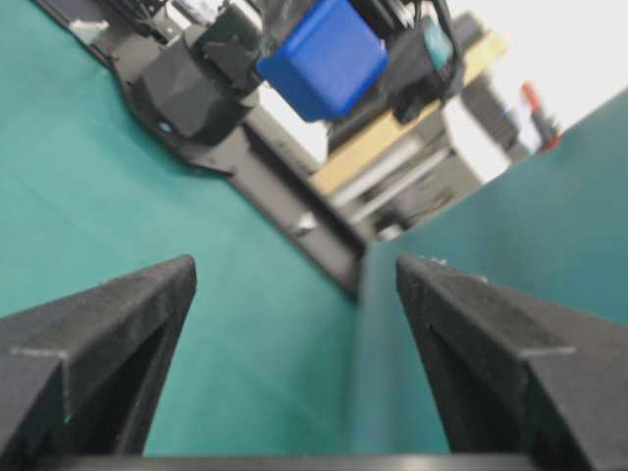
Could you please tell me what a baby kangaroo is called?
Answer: A joey
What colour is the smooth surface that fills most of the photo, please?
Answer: The surface is teal green.
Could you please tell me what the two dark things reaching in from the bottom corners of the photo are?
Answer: Gripper fingers
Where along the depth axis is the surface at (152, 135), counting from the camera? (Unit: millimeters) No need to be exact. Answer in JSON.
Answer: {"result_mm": 692}
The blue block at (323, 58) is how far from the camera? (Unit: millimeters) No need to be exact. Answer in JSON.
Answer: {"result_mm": 276}
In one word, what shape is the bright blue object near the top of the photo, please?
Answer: Cuboid
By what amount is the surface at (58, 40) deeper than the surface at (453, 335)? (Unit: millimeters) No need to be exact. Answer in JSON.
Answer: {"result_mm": 530}
